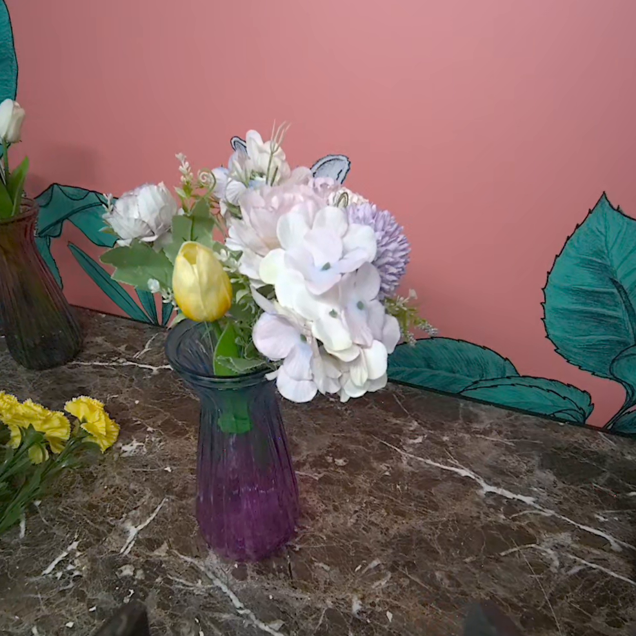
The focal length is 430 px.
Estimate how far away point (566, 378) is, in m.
0.602
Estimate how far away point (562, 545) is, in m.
0.452
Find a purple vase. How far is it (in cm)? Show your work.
Location: (246, 471)
Endpoints: (197, 445), (284, 429)
Apparent size = sqrt((284 - 197)**2 + (445 - 429)**2) = 88 px
Actual size ~ 7.6 cm
Depth = focal length * actual size / apparent size = 430 * 7.6 / 88 = 37.1 cm
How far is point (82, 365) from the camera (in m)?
0.675
